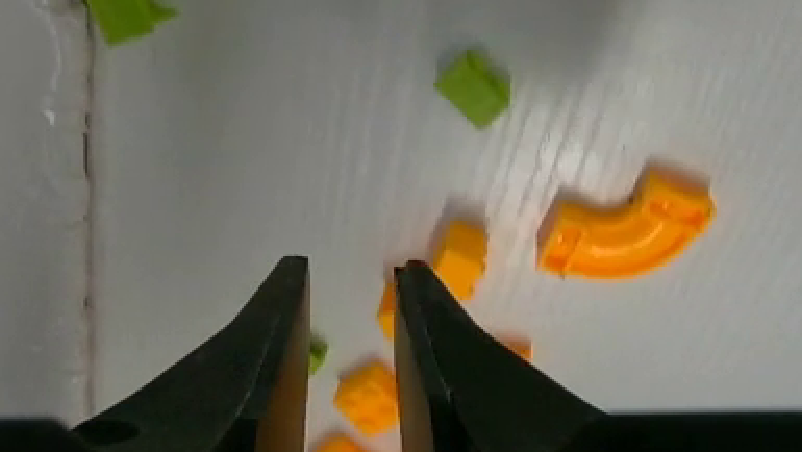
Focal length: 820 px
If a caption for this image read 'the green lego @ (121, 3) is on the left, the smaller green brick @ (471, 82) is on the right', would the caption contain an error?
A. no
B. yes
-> A.
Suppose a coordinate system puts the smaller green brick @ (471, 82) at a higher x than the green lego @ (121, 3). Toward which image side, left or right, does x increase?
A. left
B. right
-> B.
